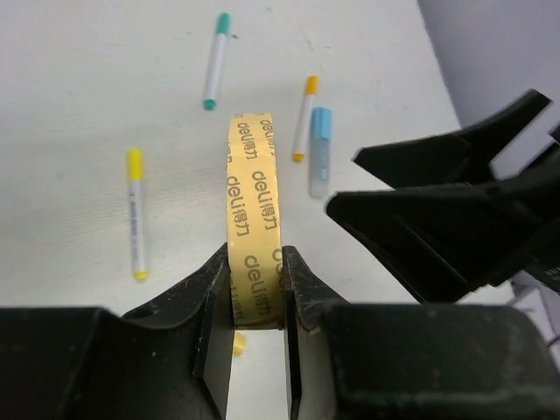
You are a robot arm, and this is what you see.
**Question:** How far does the spot at pixel <520, 201> lie from the point of view of this shot?
**Answer:** Looks like 140 millimeters.

**Question:** Where along the depth axis is the spot at pixel <388, 206>, counting from the camera?
**Answer:** The spot at pixel <388, 206> sits about 172 millimeters away.

**Question:** Depth to the spot at pixel <514, 210>, please.
**Answer:** About 141 millimeters from the camera.

**Question:** Find the distance between the spot at pixel <396, 187> and the camera.
**Answer:** Depth: 259 millimeters.

**Question:** Need the closer of the spot at pixel <375, 238> and the spot at pixel <154, 381> to the camera.
**Answer:** That would be the spot at pixel <154, 381>.

